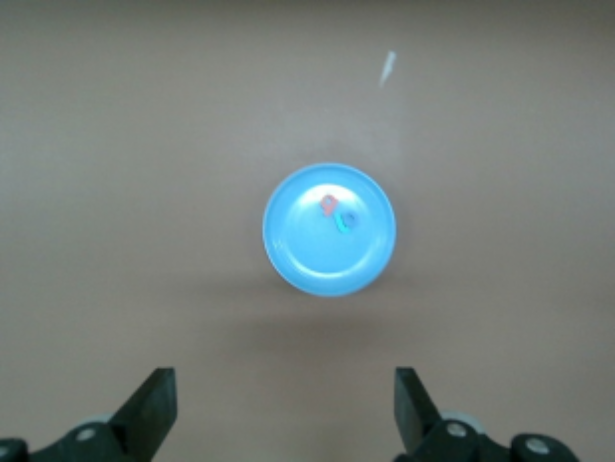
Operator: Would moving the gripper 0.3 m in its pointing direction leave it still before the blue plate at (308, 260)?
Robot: yes
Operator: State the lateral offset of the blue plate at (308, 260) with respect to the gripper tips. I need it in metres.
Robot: right by 0.006 m
